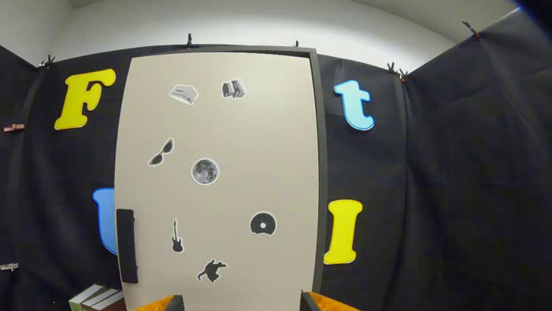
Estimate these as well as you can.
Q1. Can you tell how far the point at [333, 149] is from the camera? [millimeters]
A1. 1113 mm.

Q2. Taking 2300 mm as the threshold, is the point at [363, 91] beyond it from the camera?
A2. Nope.

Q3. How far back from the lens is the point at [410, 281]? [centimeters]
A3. 77.7 cm.

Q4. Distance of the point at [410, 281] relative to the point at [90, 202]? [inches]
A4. 54.0 in.

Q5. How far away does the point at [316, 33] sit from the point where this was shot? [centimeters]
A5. 135.1 cm.

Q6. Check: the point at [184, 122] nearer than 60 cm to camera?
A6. Yep.

